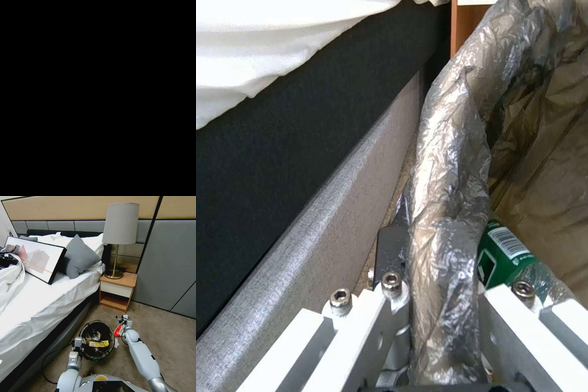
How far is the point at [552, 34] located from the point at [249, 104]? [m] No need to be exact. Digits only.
0.30
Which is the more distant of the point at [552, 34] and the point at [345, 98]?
point at [345, 98]
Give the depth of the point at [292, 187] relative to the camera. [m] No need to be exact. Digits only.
0.42
